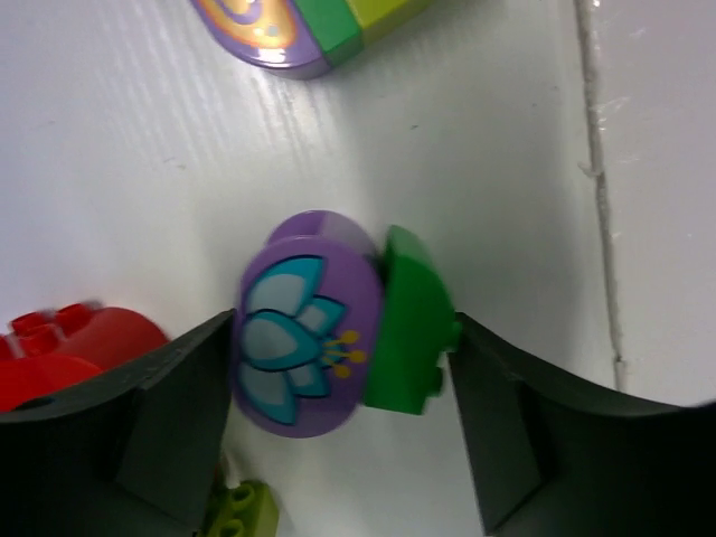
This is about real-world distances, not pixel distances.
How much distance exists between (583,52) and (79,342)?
166 mm

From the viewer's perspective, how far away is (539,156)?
0.13 m

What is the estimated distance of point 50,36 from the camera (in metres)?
0.12

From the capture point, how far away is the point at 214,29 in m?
0.10

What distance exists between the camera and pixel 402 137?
131mm

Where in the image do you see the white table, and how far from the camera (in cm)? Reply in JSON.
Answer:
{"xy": [134, 168], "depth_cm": 13.5}

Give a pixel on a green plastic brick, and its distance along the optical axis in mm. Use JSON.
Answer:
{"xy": [408, 324], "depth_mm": 113}

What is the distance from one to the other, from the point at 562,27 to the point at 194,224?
0.12 m

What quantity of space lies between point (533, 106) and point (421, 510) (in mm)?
159

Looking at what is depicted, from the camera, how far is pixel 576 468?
0.06 metres

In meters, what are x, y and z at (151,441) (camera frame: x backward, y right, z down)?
(-0.088, -0.043, 0.035)

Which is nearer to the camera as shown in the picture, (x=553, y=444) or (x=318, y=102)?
(x=553, y=444)

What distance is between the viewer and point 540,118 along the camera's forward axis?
5.05 inches

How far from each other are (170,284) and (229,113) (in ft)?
0.20

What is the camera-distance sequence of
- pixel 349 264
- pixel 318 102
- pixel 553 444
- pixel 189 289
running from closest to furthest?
1. pixel 553 444
2. pixel 349 264
3. pixel 318 102
4. pixel 189 289

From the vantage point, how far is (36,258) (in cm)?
14.5

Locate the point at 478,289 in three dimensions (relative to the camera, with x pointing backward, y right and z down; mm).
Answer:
(-147, 39, 7)

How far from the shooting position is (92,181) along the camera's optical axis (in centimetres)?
13.6

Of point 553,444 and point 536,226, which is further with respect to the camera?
point 536,226
